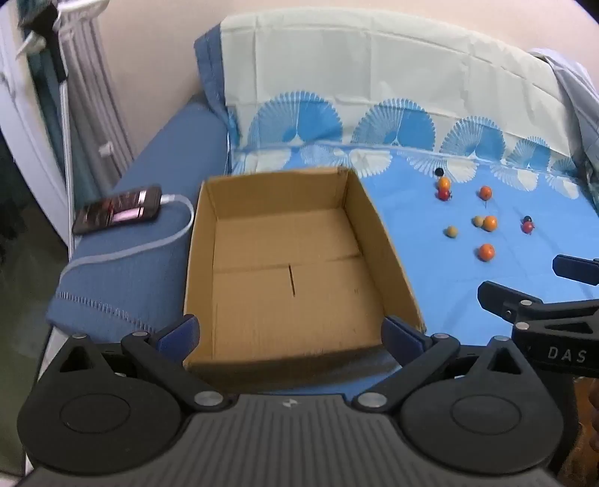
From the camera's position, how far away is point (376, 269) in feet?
1.34

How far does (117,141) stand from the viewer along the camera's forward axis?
2.749ft

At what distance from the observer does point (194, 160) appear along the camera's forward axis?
19.79 inches

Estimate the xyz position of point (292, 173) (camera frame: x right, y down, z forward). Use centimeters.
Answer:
(0.1, -13.3, 46.7)

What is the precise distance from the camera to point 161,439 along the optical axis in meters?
0.04

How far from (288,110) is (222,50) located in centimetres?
25.0

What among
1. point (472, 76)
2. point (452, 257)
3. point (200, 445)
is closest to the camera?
point (200, 445)

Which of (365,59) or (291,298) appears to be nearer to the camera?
(291,298)

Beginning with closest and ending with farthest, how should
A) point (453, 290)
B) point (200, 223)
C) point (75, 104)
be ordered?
point (200, 223), point (453, 290), point (75, 104)

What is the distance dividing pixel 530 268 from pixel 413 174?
37.5 centimetres

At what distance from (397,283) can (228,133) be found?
23.34 inches

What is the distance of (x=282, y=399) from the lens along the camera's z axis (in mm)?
60

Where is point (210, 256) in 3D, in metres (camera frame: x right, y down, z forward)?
(-0.124, 0.009, 0.409)

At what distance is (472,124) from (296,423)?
945mm

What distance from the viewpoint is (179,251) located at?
357mm

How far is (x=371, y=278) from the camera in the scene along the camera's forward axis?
41.8cm

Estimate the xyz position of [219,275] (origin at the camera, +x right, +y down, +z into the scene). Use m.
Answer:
(-0.117, 0.039, 0.438)

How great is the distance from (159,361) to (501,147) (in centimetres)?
105.7

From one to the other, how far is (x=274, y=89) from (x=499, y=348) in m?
0.74

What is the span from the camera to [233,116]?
0.68 metres

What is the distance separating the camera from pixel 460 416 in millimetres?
47

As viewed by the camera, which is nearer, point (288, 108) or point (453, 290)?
point (453, 290)

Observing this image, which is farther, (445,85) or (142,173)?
(445,85)
